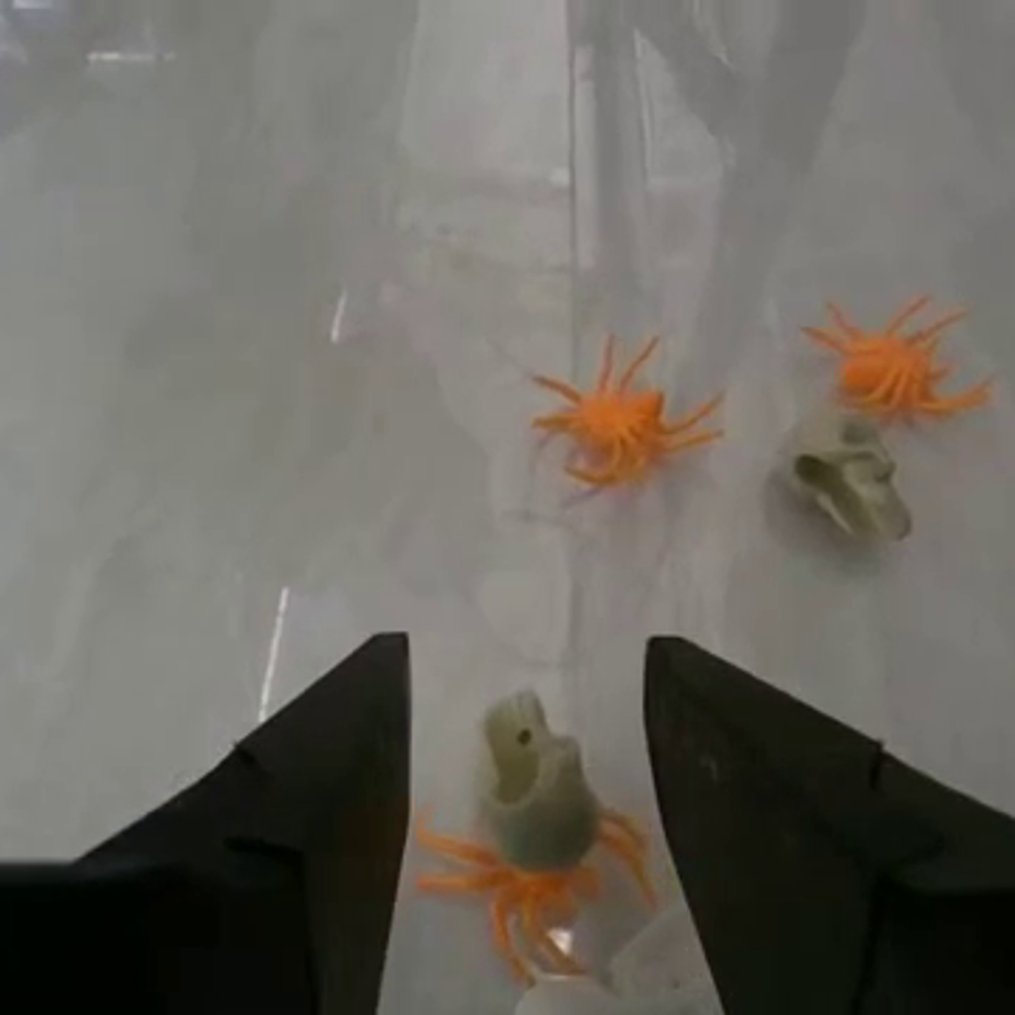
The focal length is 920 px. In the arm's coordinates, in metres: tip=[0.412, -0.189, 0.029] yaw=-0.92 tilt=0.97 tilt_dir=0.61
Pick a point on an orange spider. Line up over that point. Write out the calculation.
Orange spider: pixel (508, 889)
Where the gripper would land: (514, 743)
Gap right in the picture ~ -0.001 m
Gap up in the picture ~ -0.018 m
Picture right, in the arm's axes = (cos(yaw), sin(yaw)) = (cos(-0.92), sin(-0.92)) = (0.606, -0.796)
Picture up, in the arm's axes = (-sin(yaw), cos(yaw)) = (0.796, 0.606)
Move = gap right * picture right + gap up * picture up = -0.001 * (0.606, -0.796) + (-0.018) * (0.796, 0.606) = (-0.015, -0.010) m
Goal = tip + move = (0.412, -0.189) + (-0.015, -0.010) = (0.397, -0.199) m
Distance to move = sqrt((-0.015)**2 + (-0.010)**2) = 0.018 m
Lined up before the move (within 0.02 m)? 0.018 < 0.02, so yes
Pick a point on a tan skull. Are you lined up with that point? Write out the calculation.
Tan skull: pixel (531, 782)
Where the gripper would land: (514, 743)
Gap right in the picture ~ 0.002 m
Gap up in the picture ~ -0.005 m
Picture right, in the arm's axes = (cos(yaw), sin(yaw)) = (cos(-0.92), sin(-0.92)) = (0.606, -0.796)
Picture up, in the arm's axes = (-sin(yaw), cos(yaw)) = (0.796, 0.606)
Move = gap right * picture right + gap up * picture up = 0.002 * (0.606, -0.796) + (-0.005) * (0.796, 0.606) = (-0.003, -0.005) m
Goal = tip + move = (0.412, -0.189) + (-0.003, -0.005) = (0.409, -0.194) m
Distance to move = sqrt((-0.003)**2 + (-0.005)**2) = 0.006 m
Lined up (within 0.02 m)? 0.006 < 0.02, so yes
